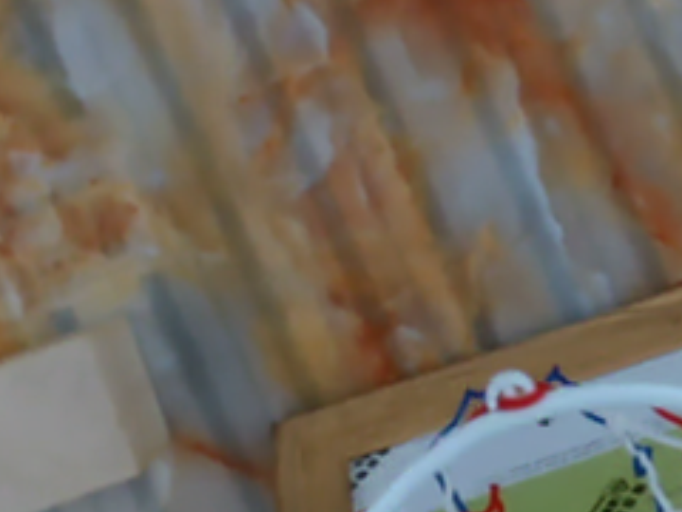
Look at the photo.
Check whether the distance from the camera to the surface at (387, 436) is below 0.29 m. No.
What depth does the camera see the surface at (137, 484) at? 58.4 cm.
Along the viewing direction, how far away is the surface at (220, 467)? 58.1 cm.
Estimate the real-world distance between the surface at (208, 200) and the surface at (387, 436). 12.8 cm.
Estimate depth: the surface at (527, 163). 55.8 cm.
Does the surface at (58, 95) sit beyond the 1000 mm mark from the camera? No.
